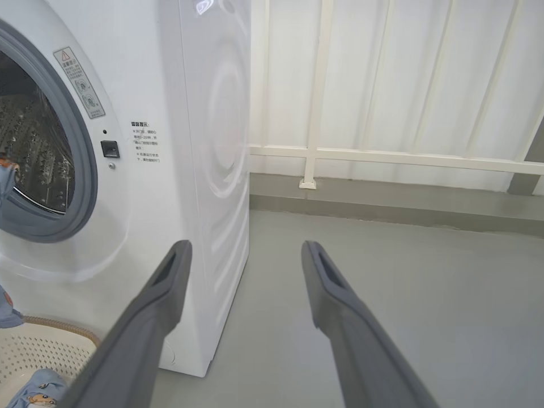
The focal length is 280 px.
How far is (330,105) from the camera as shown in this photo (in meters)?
1.129

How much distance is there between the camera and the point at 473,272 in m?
0.898

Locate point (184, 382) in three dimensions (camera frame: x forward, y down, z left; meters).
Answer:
(0.525, 0.348, 0.170)

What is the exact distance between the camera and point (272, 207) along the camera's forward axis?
1.192 meters

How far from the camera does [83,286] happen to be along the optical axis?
43.1 centimetres

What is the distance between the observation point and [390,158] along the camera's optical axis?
43.90 inches

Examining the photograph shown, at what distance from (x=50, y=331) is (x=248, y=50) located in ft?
2.181

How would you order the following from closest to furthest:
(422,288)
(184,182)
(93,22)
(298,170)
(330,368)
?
(93,22) → (184,182) → (330,368) → (422,288) → (298,170)

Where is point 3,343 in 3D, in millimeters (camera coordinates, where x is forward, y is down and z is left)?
(461, 269, 514)

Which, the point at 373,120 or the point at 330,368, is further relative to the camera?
the point at 373,120

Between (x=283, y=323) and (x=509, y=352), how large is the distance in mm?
490

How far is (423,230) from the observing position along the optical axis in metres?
1.117

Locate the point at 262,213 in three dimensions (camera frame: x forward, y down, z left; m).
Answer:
(1.177, 0.039, 0.044)

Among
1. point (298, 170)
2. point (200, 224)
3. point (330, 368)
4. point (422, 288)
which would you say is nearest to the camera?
point (200, 224)

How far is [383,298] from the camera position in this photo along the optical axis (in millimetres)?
776

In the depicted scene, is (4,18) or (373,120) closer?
(4,18)

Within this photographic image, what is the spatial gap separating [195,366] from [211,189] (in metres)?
0.327

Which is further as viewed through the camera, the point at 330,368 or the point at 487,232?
the point at 487,232

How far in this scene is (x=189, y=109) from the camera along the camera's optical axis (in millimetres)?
329

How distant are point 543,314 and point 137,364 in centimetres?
101.7

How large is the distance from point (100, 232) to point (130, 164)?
0.488ft

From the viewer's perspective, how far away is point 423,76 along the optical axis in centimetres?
104.5

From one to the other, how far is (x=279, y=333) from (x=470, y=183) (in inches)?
44.23
